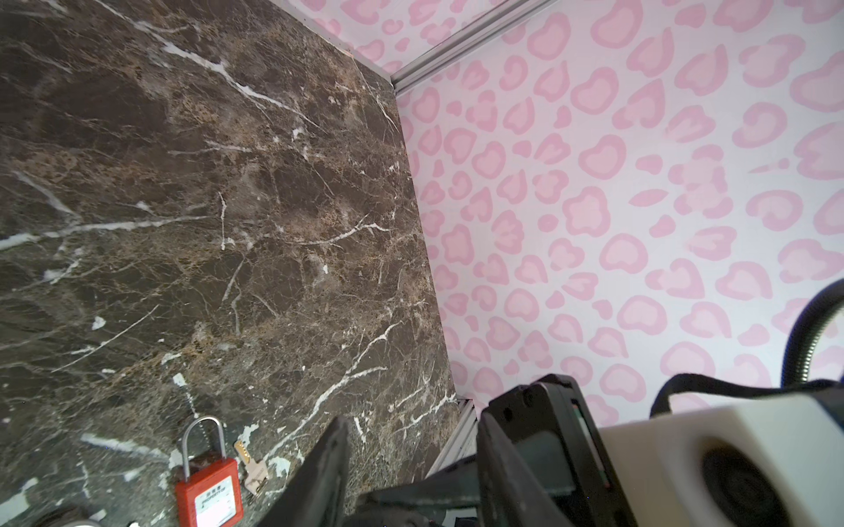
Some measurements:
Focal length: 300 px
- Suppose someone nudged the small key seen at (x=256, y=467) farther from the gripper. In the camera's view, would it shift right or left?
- left
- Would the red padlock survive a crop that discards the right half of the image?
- yes
